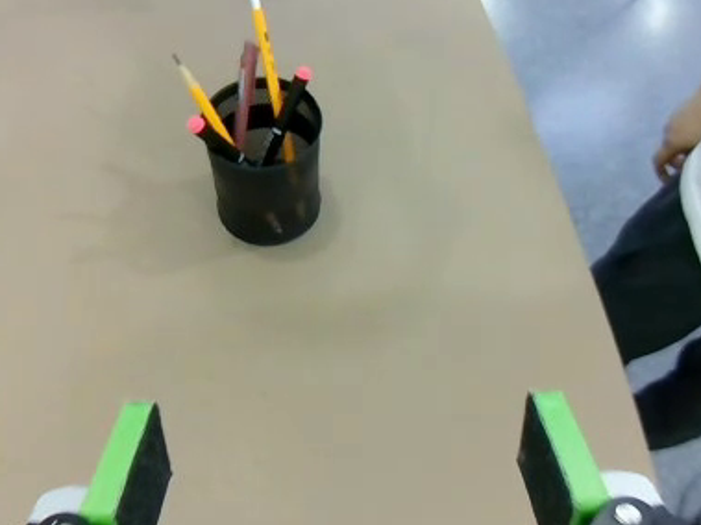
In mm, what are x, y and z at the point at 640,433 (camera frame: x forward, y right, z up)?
(443, 208, -124)

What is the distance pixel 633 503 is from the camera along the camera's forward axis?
0.345ft

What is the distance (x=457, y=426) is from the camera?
1.463 feet

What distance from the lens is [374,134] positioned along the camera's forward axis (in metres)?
0.565

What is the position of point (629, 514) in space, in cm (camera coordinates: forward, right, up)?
(10.2, 4.7, -4.3)

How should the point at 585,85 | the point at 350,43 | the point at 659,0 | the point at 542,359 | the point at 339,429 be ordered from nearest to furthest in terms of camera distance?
the point at 339,429
the point at 542,359
the point at 350,43
the point at 585,85
the point at 659,0

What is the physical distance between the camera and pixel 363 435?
440 mm

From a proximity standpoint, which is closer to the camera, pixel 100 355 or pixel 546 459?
pixel 546 459

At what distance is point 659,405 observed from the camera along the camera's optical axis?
894 millimetres

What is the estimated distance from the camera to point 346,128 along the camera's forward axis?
1.860 ft

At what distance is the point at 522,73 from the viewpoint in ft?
6.407

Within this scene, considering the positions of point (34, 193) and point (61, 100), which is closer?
point (34, 193)

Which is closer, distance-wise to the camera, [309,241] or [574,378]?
[574,378]

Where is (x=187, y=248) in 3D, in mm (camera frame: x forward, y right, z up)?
(503, -124, 10)

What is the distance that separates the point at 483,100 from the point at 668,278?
34.9cm

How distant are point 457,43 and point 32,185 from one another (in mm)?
417

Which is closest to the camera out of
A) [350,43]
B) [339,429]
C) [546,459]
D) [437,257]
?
[546,459]

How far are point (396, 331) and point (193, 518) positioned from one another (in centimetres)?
19.2

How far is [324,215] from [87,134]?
0.225 meters

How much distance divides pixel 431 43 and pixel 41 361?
45.2 cm

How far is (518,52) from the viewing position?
2.000 m

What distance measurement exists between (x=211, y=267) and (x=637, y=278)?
1.837 feet

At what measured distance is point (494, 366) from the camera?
46.8 cm
